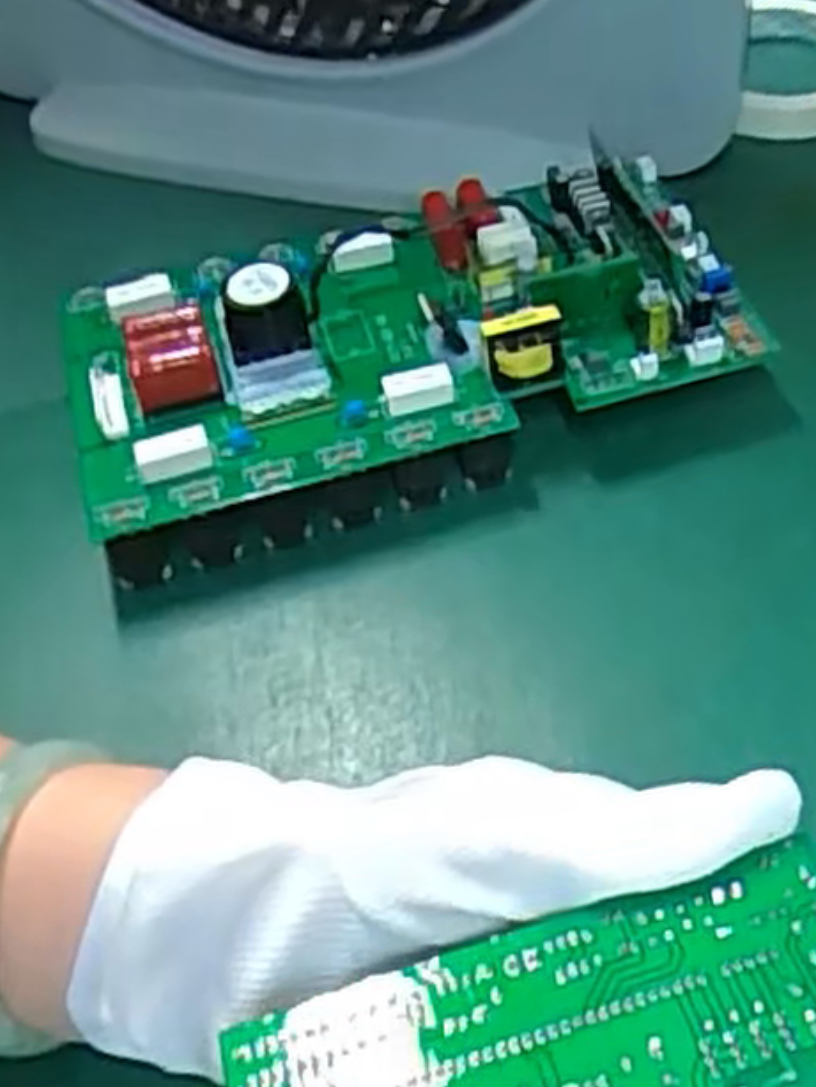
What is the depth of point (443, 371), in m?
0.435
